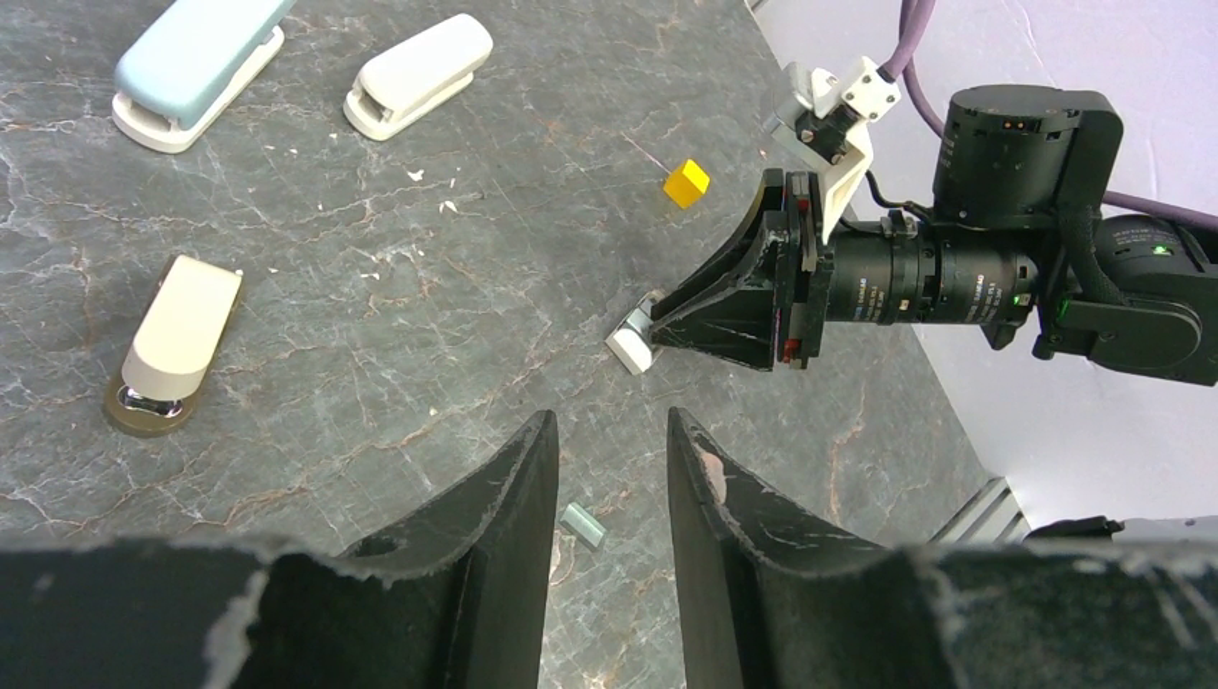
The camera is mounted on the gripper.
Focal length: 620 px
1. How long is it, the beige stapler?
6.6 cm.
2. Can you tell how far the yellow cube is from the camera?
50.2 cm.
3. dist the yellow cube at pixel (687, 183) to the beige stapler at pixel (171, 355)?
38.7 cm.
